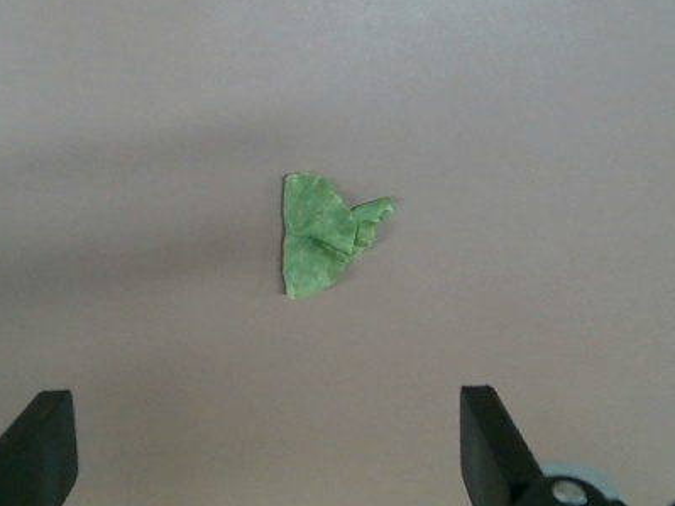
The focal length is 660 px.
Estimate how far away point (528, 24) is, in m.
0.579
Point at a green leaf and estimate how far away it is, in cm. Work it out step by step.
Location: (327, 232)
Opposite edges: (285, 236), (374, 236)
Apparent size = 374 - 285 = 89 px
Physical size ≈ 8.3 cm
Distance = focal length × physical size / apparent size = 660 × 8.3 / 89 = 61.6 cm
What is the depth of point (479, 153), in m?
0.600
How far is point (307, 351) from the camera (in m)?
0.633
